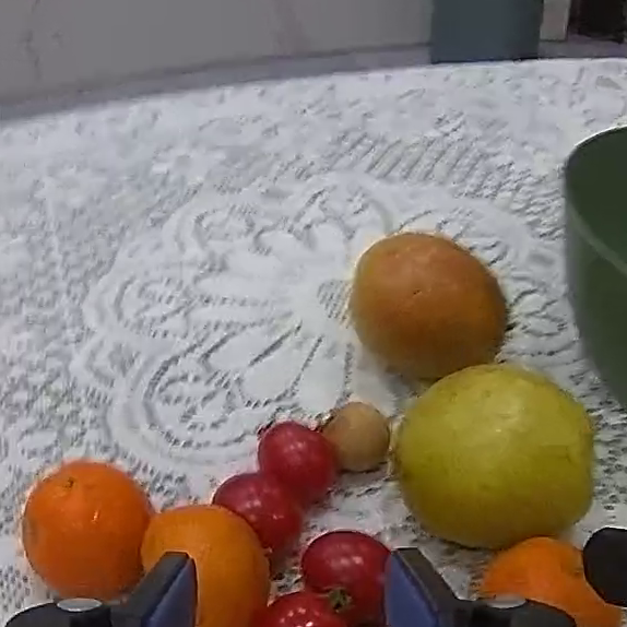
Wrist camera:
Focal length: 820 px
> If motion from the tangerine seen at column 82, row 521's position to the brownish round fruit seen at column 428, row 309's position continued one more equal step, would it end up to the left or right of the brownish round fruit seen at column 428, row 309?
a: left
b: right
b: right
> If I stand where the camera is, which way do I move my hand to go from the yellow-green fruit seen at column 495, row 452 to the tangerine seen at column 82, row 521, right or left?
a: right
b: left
b: left
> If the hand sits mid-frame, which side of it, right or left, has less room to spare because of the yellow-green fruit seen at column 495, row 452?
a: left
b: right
b: right
